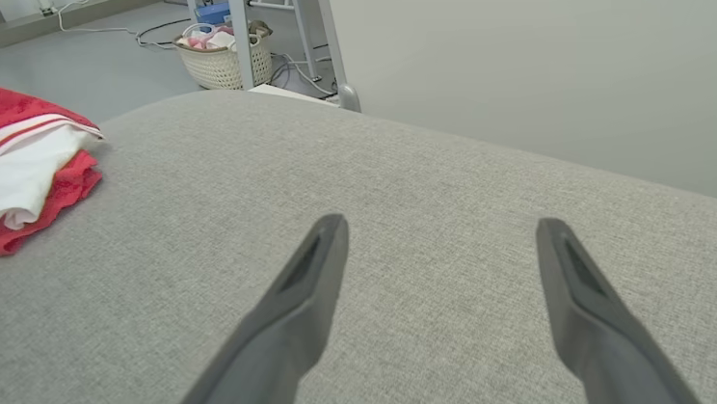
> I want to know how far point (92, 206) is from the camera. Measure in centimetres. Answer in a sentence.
The camera is separated from point (92, 206) by 37.0 cm.
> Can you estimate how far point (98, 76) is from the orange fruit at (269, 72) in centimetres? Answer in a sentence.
I can't see the orange fruit here.
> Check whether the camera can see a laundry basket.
yes
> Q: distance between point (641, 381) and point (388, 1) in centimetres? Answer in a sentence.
Going straight from point (641, 381) to point (388, 1) covers 65.0 cm.
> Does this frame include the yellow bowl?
no
